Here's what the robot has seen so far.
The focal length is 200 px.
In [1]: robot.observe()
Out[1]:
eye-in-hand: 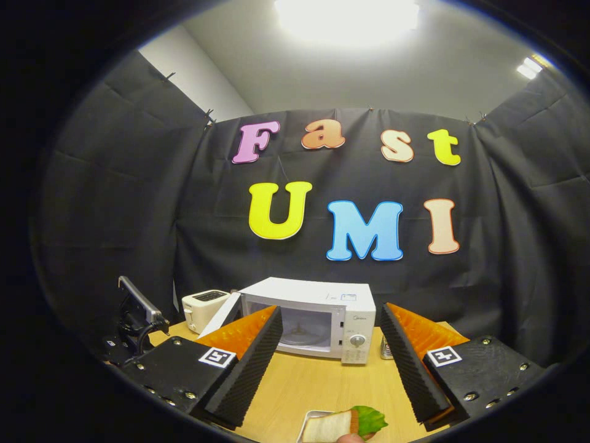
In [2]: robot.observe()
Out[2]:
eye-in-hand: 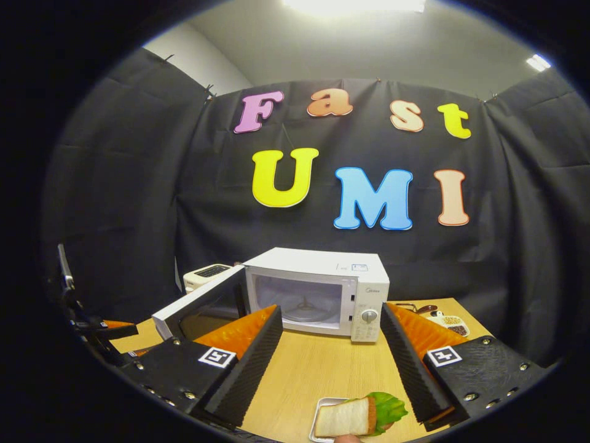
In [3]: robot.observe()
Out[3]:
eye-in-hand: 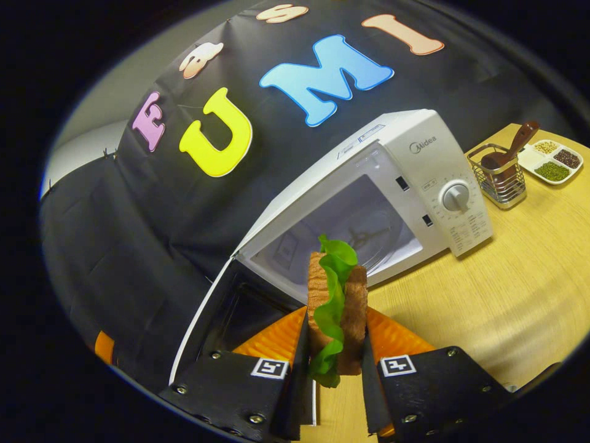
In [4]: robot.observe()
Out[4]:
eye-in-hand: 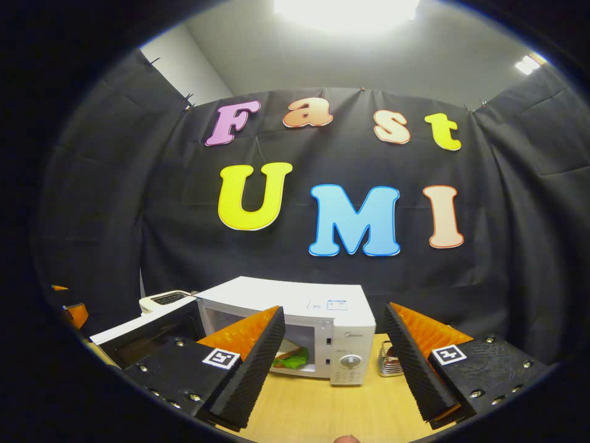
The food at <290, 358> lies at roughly 368 millimetres from the camera.
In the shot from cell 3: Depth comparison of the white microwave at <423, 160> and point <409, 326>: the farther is point <409, 326>.
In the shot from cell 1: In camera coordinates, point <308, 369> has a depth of 425 millimetres.
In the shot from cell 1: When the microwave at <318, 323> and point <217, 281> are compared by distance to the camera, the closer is the microwave at <318, 323>.
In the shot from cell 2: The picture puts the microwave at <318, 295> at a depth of 574 millimetres.
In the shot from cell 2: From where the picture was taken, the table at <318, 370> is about 350 millimetres away.
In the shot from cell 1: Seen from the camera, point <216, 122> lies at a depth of 1204 millimetres.
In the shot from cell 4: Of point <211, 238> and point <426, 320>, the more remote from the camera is point <211, 238>.
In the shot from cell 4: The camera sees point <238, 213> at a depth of 790 millimetres.
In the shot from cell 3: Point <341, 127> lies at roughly 513 millimetres from the camera.
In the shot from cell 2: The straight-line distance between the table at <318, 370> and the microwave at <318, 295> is 269 millimetres.
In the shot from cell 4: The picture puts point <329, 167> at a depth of 767 millimetres.
